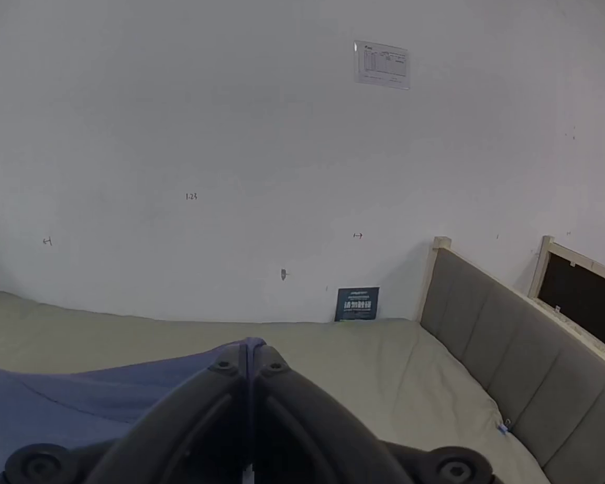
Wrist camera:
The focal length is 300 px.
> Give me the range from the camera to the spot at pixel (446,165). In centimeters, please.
107.3 cm
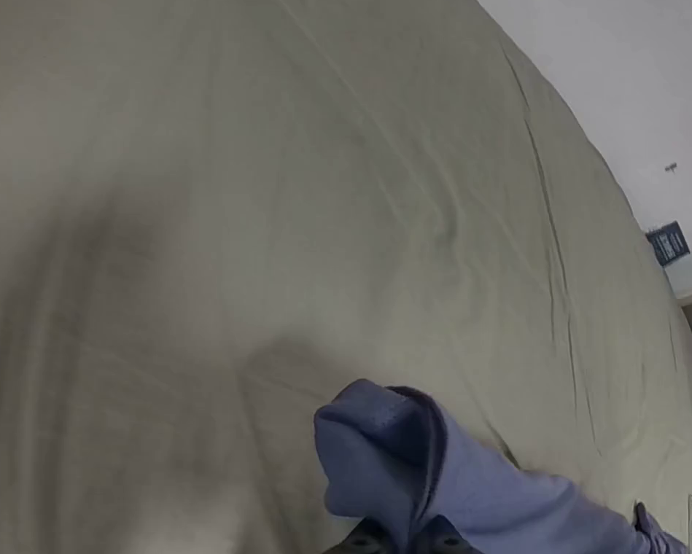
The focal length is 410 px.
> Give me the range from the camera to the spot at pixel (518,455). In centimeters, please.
24.2 cm
